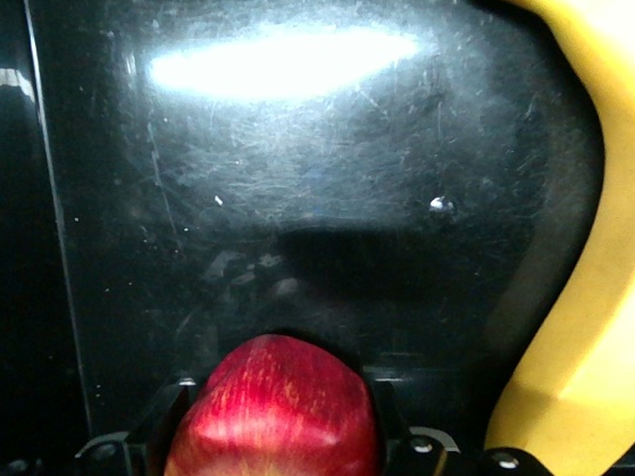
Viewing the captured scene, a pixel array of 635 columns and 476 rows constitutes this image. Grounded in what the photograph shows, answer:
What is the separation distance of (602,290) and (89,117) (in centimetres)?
18.7

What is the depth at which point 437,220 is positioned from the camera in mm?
164

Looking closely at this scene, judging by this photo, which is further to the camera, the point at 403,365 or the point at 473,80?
the point at 403,365

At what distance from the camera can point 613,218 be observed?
5.67 inches

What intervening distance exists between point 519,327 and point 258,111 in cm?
12.8

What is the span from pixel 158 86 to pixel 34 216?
72 mm

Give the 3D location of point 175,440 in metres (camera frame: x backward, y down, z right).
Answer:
(-0.124, 0.058, -0.041)

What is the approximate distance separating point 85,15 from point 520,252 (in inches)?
7.11

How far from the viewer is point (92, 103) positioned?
160mm

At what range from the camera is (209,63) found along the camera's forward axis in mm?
156

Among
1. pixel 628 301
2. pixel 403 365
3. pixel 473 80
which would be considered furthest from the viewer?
pixel 403 365

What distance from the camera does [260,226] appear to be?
16.7cm

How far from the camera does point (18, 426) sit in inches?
7.25

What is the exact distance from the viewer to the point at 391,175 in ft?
0.529

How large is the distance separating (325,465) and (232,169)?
0.338 ft

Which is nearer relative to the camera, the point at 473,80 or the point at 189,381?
the point at 473,80

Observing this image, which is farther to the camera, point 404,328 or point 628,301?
point 404,328

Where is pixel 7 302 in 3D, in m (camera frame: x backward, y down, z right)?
(-0.175, 0.026, -0.127)

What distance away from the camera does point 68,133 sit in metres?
0.162

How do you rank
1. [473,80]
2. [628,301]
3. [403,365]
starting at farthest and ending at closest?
[403,365] → [473,80] → [628,301]

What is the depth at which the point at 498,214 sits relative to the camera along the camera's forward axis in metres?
0.163

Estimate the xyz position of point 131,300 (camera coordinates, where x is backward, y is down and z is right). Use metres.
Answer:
(-0.173, 0.025, -0.074)

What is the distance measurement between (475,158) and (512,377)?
82mm
